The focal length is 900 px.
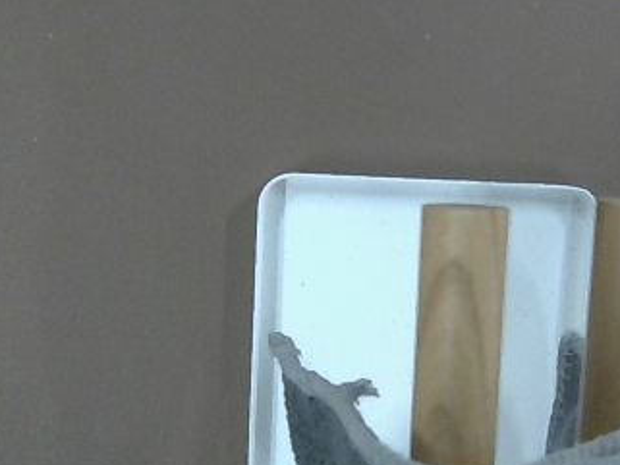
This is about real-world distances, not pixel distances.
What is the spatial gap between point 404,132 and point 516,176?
0.126ft

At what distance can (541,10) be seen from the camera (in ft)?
0.901

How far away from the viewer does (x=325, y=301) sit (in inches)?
10.92

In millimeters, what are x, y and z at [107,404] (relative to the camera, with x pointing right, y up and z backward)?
(-61, -52, -280)

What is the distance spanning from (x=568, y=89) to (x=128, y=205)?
0.140m

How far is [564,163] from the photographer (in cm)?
27.9

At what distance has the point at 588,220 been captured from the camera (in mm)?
278

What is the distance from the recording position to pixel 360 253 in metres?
0.276

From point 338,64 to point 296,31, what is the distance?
0.052 feet

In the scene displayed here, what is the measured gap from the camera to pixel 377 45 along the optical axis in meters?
0.274

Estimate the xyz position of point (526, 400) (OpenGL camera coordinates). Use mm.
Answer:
(69, -54, -283)

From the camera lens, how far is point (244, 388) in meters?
0.281

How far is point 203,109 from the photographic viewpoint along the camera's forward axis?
27.4 centimetres

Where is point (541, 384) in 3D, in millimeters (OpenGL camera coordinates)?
(74, -49, -282)

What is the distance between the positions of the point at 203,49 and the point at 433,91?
2.78 inches

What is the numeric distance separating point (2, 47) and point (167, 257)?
0.077m

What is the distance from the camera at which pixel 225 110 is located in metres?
0.274

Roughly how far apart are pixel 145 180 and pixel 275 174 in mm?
38
